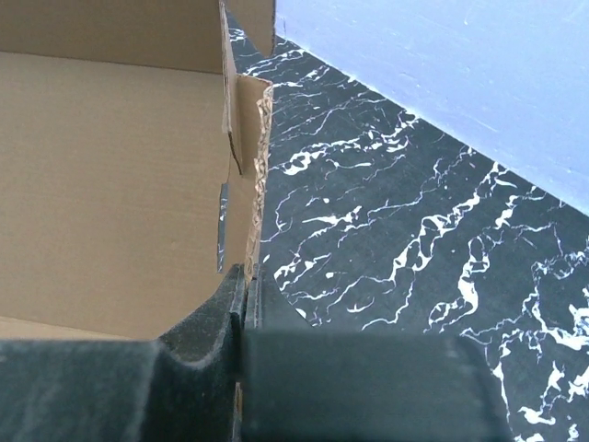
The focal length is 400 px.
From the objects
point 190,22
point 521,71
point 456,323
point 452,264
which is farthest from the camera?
point 521,71

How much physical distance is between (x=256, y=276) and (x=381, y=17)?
1.570ft

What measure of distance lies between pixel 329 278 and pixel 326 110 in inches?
10.00

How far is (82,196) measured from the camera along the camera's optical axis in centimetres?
22.8

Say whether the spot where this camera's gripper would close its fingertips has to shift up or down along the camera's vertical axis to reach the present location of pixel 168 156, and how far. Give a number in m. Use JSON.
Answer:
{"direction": "up", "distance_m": 0.056}

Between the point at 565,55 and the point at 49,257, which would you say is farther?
the point at 565,55

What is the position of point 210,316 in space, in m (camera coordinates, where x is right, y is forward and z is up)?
(-0.020, 0.091, -0.022)

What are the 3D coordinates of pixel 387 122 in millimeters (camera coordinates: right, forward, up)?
(117, 511, 123)

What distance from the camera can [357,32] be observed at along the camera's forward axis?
53.8 cm

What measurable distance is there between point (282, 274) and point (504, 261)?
0.209 metres

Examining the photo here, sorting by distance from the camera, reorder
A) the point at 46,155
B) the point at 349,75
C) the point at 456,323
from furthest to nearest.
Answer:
the point at 349,75 > the point at 456,323 > the point at 46,155

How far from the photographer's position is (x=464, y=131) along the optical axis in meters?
0.492

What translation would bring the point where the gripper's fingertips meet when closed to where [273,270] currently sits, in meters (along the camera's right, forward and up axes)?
(-0.002, 0.213, -0.026)

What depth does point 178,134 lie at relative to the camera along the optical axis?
22.2 cm

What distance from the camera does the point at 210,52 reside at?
8.03 inches

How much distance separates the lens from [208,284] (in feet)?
0.714

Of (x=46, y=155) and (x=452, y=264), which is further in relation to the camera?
(x=452, y=264)

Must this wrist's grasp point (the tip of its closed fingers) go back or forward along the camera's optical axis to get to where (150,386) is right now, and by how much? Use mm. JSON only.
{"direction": "back", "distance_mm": 115}

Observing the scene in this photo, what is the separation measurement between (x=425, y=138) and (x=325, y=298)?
26.0cm

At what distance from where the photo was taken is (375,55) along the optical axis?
535mm

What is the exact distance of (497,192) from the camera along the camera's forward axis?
1.444 feet

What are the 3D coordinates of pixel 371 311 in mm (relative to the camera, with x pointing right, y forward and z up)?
(64, 341, -77)

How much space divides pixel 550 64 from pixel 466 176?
0.128 metres

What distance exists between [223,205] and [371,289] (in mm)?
188

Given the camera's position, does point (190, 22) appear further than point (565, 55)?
No

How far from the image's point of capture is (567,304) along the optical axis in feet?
1.172

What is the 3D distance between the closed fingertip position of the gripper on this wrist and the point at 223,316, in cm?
5.8
